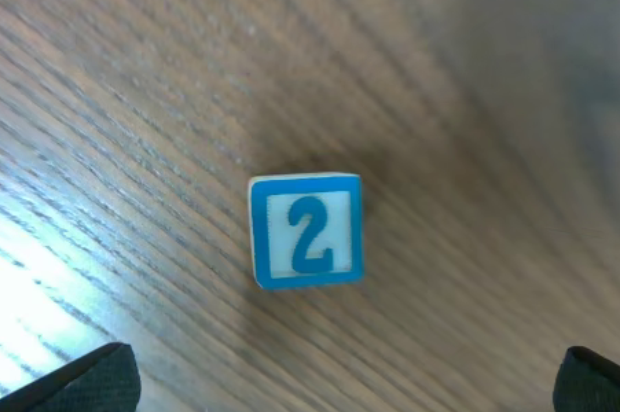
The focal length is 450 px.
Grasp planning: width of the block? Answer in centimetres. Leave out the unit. 3.0
